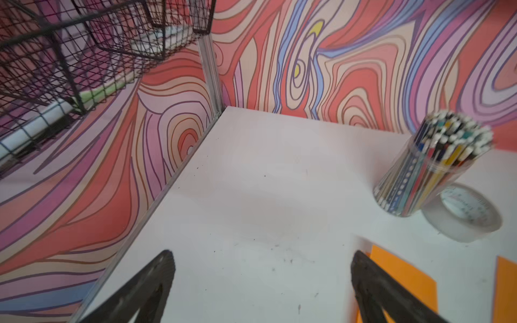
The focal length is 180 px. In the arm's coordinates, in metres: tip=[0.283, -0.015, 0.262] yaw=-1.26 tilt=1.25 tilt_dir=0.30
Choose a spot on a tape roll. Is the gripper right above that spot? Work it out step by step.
Tape roll: at (458, 222)
Where the gripper would land: (257, 319)
Error right in the picture ≈ 0.357 m
Error up in the picture ≈ 0.117 m
Picture right, in the arm's axes = (cos(yaw), sin(yaw)) = (cos(-1.26), sin(-1.26)) = (0.306, -0.952)
Picture up, in the arm's axes = (-sin(yaw), cos(yaw)) = (0.952, 0.306)
Move = error right * picture right + error up * picture up = 0.357 * (0.306, -0.952) + 0.117 * (0.952, 0.306) = (0.221, -0.304) m
New position = tip + move = (0.283, -0.015) + (0.221, -0.304) = (0.504, -0.319) m
Distance to move = sqrt(0.221^2 + (-0.304)^2) = 0.376 m
Lined up (within 0.02 m)? 0.376 >= 0.02, so no
